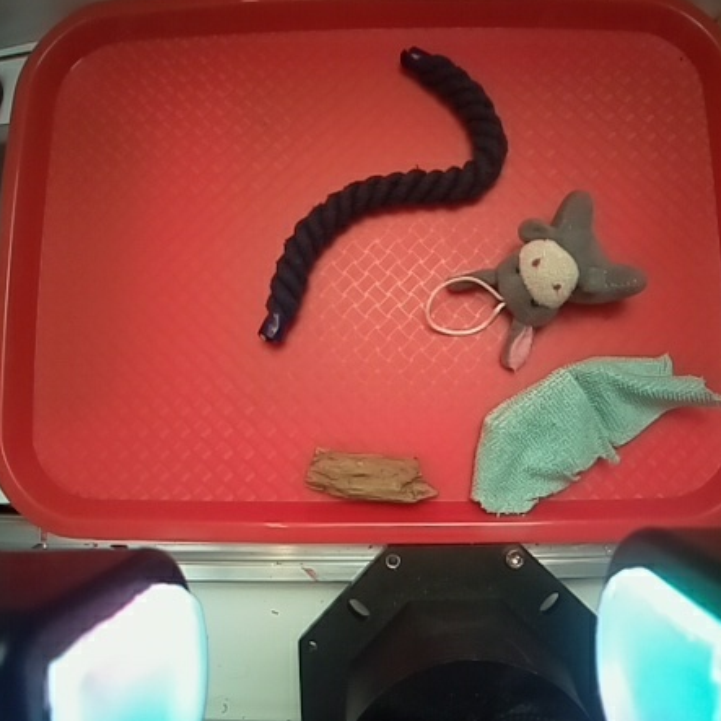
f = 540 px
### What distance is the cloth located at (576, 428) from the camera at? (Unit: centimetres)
I'd say 26.1 centimetres.

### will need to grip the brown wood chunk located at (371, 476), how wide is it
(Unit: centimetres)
About 2.4 centimetres.

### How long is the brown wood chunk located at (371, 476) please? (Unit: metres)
Roughly 0.061 metres at its longest.

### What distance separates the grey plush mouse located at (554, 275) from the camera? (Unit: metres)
It's roughly 0.246 metres from the lens.

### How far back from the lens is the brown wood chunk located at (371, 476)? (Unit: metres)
It's about 0.270 metres away.

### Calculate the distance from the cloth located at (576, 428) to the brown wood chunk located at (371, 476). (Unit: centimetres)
They're about 10.4 centimetres apart.

